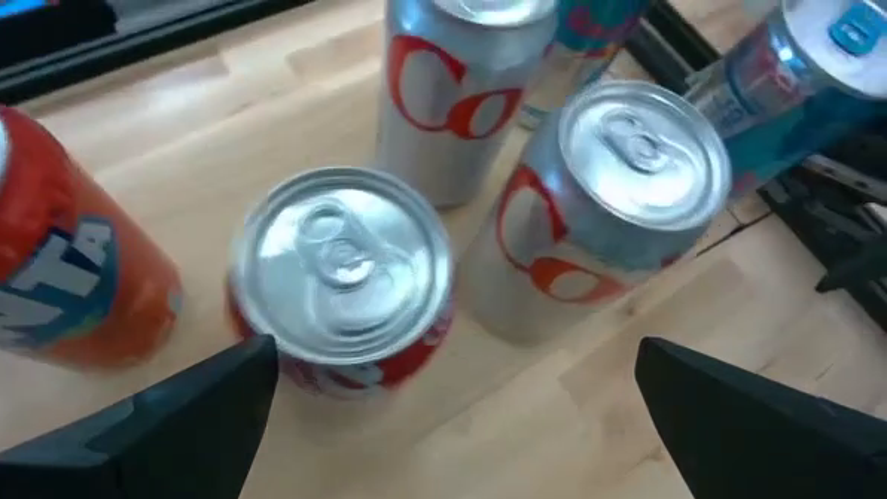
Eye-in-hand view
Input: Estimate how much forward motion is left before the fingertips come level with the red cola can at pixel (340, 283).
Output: 19mm from the fingertips.
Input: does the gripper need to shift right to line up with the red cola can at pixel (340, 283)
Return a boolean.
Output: false
